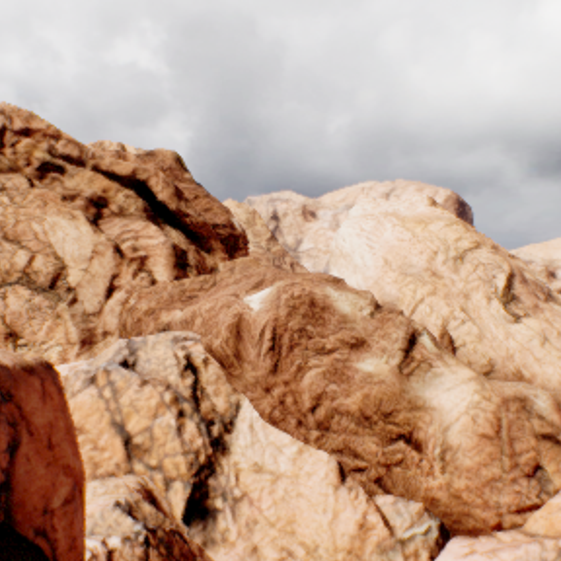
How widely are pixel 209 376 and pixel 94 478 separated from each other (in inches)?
271

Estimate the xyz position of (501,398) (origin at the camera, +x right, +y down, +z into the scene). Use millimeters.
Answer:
(10509, 5649, 29772)

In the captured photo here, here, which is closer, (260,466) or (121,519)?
(121,519)

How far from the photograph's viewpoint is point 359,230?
42521 mm

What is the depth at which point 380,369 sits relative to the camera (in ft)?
98.3

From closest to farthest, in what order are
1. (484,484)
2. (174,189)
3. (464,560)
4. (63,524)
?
(63,524), (464,560), (484,484), (174,189)

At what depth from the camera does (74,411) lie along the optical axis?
28.5m

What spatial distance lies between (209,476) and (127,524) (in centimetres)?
939

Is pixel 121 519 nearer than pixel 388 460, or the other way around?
pixel 121 519

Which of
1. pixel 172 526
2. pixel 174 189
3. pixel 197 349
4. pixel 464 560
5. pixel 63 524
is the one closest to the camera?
pixel 63 524

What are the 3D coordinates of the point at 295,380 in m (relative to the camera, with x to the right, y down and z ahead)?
(0.68, 4.84, 29.83)

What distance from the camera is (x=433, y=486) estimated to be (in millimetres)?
28281

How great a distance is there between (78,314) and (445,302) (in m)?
22.1

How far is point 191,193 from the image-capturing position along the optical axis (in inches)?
2209

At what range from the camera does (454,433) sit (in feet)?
93.5

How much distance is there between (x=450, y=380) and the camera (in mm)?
29830

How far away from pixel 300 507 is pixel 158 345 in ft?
33.5

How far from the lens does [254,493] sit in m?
27.3

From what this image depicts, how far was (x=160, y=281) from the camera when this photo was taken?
42.9m

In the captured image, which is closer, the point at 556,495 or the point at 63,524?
the point at 63,524

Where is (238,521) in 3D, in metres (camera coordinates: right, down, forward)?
(-1.79, 10.22, 26.43)

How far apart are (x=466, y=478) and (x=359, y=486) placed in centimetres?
482

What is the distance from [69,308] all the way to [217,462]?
15.3 meters
